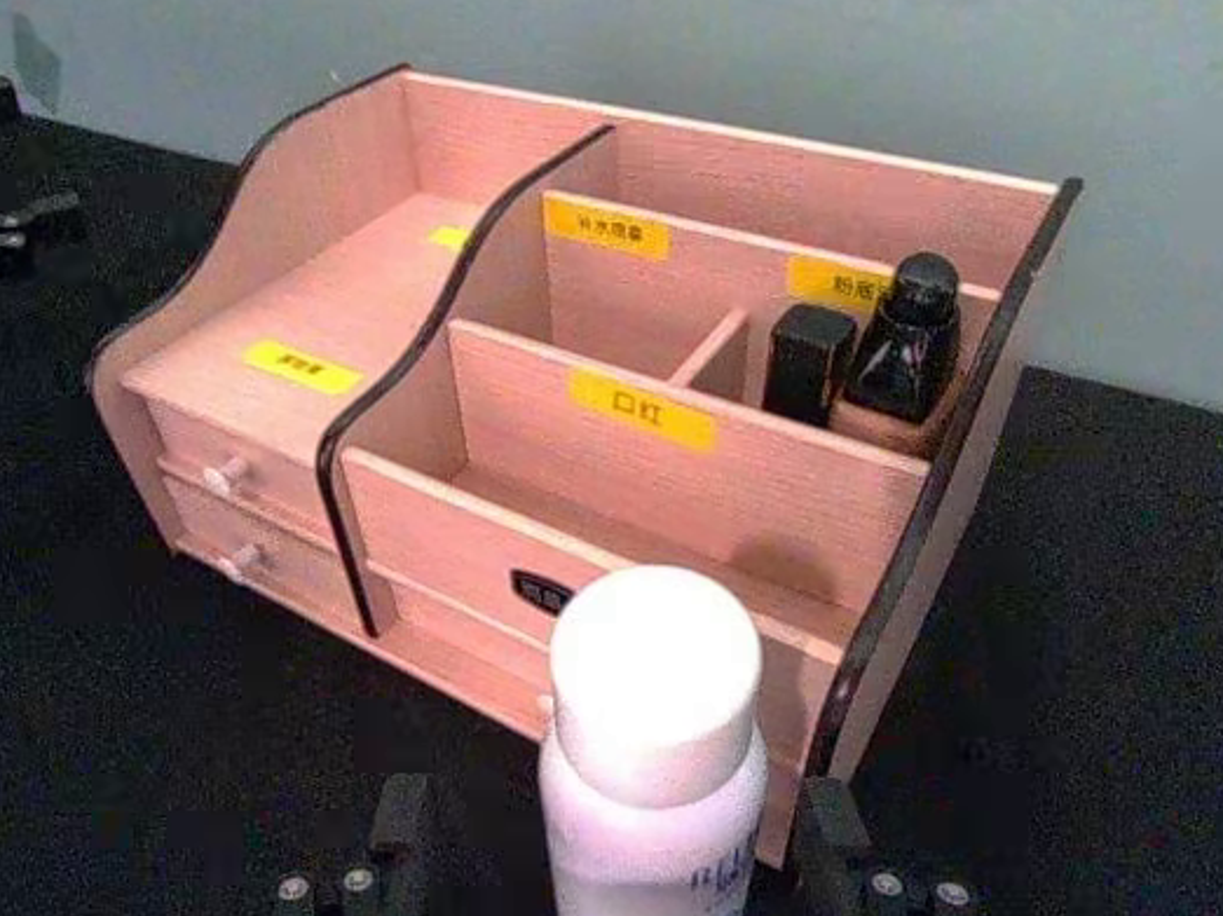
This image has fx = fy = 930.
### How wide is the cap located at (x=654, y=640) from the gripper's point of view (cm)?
Around 3.2 cm across.

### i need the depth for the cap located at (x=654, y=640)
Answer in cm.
15.3 cm from the camera.

